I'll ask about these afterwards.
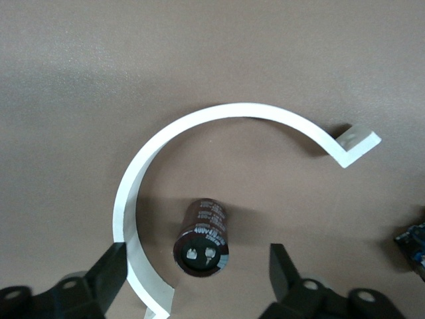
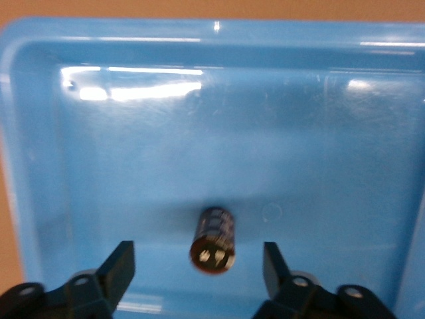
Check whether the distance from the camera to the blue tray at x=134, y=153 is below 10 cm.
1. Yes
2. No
2
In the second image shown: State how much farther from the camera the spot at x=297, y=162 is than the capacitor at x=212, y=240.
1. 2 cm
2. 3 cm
2
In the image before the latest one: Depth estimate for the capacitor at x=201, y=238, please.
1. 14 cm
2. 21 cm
1
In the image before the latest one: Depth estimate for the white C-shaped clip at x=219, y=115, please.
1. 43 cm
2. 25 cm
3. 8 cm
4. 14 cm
4
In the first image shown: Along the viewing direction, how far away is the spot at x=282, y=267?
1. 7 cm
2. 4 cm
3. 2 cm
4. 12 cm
4
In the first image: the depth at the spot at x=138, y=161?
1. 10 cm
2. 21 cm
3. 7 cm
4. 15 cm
4
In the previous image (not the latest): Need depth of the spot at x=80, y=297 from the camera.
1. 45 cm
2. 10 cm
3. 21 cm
2
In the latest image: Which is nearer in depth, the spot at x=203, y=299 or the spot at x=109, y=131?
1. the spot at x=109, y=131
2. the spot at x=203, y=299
1
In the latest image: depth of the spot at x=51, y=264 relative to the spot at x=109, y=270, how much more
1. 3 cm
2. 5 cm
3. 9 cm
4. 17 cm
3
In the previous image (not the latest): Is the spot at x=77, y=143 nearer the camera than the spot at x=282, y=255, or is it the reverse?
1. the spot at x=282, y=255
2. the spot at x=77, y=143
1
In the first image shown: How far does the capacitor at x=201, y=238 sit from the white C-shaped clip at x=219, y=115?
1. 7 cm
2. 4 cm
1
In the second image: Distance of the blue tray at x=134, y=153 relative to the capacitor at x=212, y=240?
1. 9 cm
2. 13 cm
1
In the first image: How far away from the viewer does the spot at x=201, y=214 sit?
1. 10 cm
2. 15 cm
2
